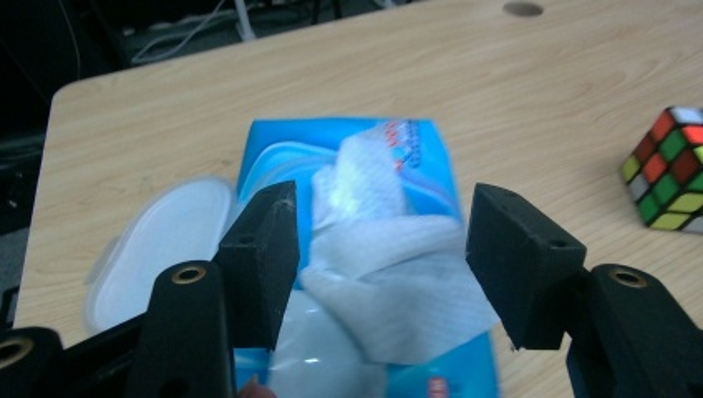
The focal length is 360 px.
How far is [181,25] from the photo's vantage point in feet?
5.946

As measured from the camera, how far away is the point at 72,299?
8.65 inches

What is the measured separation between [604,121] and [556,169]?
8.4cm

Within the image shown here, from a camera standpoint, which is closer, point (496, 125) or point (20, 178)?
point (496, 125)

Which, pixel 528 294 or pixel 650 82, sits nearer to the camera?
pixel 528 294

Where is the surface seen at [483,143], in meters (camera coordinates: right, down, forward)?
(0.108, -0.046, 0.295)

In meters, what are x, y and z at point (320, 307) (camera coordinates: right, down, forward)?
(-0.012, 0.042, 0.141)

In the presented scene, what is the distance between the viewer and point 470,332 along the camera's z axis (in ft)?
0.456

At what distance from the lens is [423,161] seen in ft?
0.636

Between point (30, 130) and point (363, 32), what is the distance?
1.334m

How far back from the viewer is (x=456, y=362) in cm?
13.4

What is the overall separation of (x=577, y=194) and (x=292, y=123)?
0.673ft

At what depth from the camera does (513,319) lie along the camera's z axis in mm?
79

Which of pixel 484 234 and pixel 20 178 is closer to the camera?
pixel 484 234

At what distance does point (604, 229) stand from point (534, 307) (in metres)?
0.207

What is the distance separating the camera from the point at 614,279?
2.55 inches

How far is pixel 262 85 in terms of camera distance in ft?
1.203

